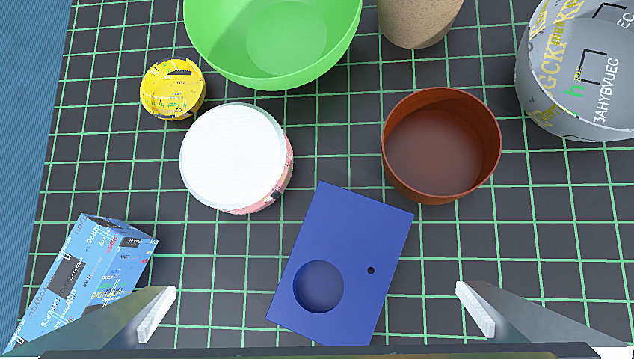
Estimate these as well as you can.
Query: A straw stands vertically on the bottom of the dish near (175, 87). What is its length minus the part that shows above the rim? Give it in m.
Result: 0.012 m.
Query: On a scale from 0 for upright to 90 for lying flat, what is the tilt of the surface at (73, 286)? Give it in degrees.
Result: 90°.
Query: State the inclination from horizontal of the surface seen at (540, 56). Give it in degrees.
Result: 0°.
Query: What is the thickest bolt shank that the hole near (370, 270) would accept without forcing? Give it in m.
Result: 0.005 m.
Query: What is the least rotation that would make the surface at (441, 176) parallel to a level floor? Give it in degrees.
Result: 0°.
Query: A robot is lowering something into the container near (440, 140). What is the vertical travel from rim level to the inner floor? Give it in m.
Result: 0.036 m.
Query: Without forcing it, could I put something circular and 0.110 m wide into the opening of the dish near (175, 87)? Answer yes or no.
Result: No.
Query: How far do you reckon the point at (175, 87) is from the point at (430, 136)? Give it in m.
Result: 0.225 m.
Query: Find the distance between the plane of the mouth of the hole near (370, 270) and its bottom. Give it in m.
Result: 0.008 m.
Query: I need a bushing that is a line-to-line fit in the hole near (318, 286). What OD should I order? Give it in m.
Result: 0.035 m.
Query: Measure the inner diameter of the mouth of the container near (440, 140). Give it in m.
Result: 0.076 m.
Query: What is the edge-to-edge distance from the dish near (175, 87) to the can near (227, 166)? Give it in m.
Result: 0.021 m.
